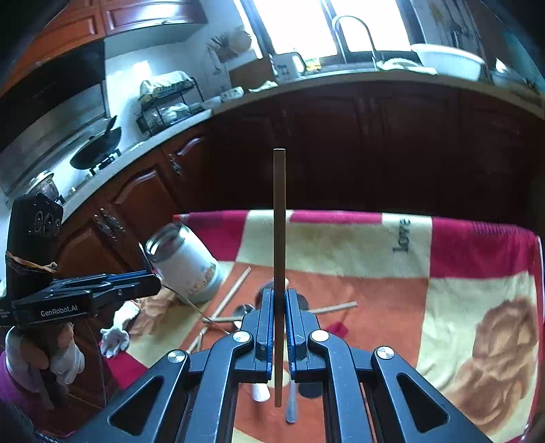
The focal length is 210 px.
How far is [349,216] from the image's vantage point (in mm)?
328

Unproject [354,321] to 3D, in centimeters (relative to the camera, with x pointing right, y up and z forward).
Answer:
(10.9, -10.7, 25.5)

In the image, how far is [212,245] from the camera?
453mm

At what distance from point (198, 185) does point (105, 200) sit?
509 mm

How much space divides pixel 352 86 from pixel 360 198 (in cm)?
56.1

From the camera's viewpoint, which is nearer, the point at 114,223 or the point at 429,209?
the point at 114,223

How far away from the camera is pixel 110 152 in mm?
738

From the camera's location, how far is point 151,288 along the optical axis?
0.165 m

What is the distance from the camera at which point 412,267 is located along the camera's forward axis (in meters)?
0.257

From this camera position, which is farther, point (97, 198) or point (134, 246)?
point (134, 246)

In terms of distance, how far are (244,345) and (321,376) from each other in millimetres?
33

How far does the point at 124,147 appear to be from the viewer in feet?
3.406

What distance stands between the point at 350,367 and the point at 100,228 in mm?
913

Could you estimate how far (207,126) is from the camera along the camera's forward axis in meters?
1.006

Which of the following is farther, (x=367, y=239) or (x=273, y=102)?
(x=273, y=102)

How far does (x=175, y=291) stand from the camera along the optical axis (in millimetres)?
342

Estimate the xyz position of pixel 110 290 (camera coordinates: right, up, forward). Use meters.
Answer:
(-0.133, -0.039, 0.129)

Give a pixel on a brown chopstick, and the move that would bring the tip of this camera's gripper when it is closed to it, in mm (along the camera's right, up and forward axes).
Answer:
[279, 218], offset (2, 48, -31)
